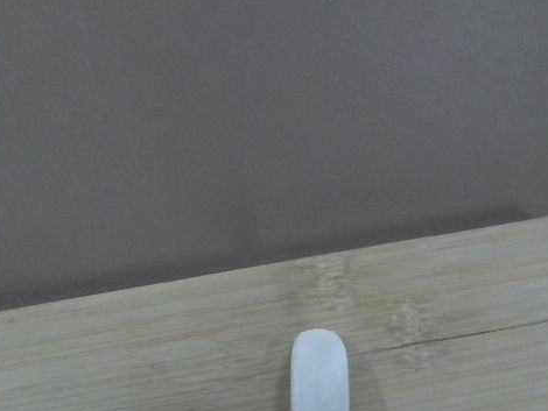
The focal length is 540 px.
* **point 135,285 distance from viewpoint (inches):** 7.7
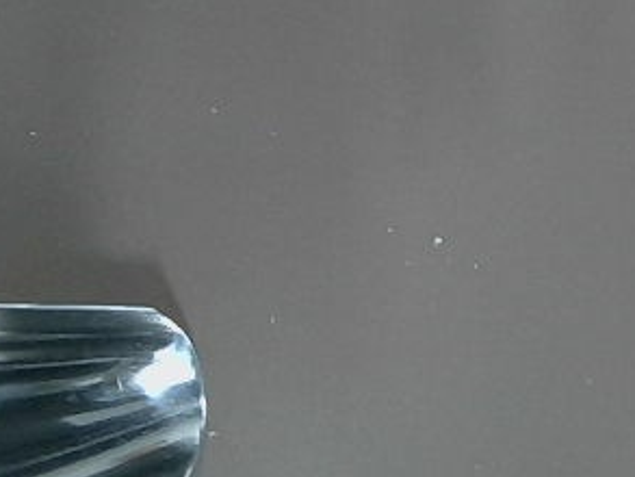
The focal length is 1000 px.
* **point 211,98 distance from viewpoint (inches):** 15.2
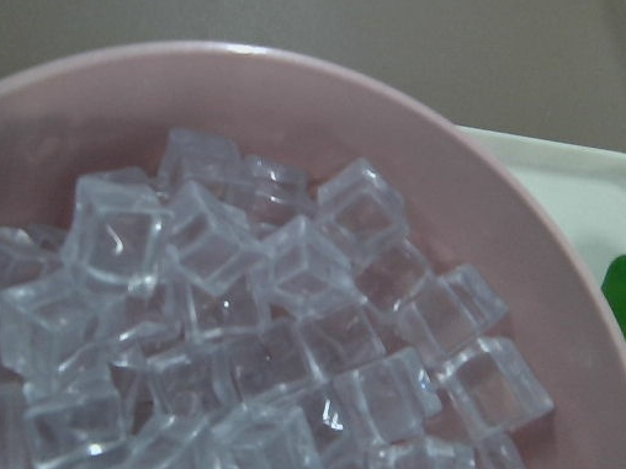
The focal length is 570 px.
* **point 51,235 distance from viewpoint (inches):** 6.9
